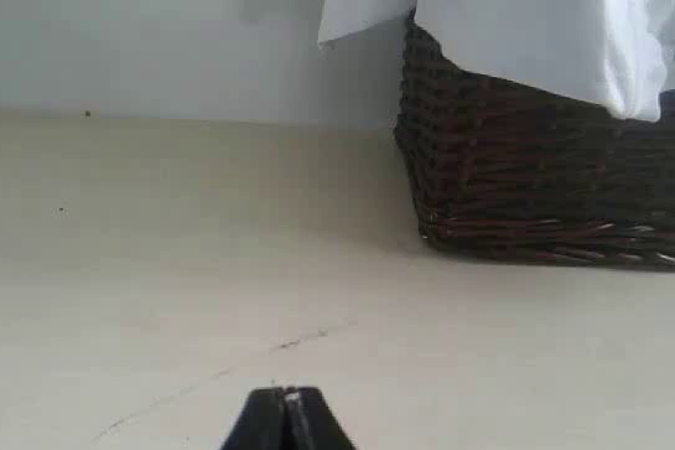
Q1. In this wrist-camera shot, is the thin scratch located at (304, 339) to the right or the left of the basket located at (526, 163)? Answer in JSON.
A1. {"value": "left"}

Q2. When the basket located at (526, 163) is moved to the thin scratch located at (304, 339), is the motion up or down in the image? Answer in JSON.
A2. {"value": "down"}

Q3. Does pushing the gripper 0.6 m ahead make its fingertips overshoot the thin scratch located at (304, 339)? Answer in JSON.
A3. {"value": true}

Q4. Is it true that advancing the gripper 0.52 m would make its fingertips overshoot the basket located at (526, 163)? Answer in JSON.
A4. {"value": true}

